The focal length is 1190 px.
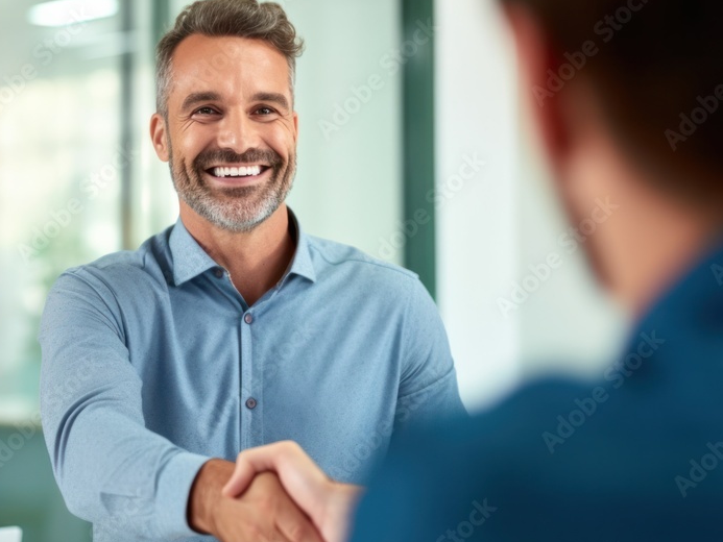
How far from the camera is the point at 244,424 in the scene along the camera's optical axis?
208 cm

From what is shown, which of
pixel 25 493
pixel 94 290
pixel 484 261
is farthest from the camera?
pixel 484 261

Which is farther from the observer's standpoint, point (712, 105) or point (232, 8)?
point (232, 8)

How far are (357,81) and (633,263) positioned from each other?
15.1 feet

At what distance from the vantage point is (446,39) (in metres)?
5.11

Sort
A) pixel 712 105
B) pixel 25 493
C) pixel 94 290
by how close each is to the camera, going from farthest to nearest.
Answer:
pixel 25 493 > pixel 94 290 > pixel 712 105

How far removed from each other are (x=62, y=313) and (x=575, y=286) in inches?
62.0

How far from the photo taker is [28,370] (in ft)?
12.9

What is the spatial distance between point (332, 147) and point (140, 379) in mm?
3125

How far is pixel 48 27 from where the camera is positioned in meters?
4.02

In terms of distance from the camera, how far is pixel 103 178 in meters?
4.13

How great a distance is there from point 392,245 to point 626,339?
463 cm

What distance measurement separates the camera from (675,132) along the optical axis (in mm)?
415

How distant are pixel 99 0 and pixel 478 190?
180 cm

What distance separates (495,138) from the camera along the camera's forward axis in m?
4.94

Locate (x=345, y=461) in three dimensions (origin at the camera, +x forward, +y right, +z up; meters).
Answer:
(2.10, -0.03, -0.33)

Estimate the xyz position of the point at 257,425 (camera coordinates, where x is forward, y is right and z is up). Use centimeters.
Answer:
(209, -18, -27)

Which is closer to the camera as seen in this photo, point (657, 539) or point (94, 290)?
point (657, 539)

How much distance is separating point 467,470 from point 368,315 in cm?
171

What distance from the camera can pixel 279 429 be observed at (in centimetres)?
212

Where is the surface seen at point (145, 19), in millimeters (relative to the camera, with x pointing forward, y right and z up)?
(4251, -776, 906)

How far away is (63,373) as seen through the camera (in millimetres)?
1717

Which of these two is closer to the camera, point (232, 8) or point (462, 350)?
point (232, 8)
